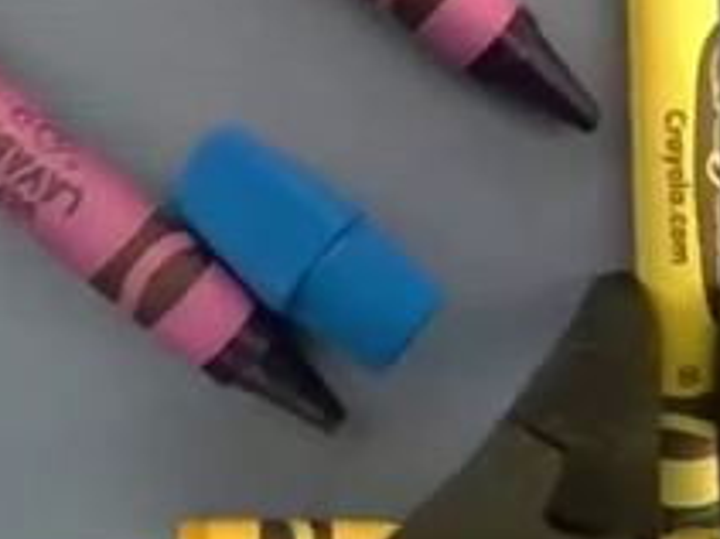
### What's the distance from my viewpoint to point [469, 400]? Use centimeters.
10.7

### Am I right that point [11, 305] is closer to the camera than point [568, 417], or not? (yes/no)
No

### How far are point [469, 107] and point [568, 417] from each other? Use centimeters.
3.7

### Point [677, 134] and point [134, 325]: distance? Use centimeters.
5.1

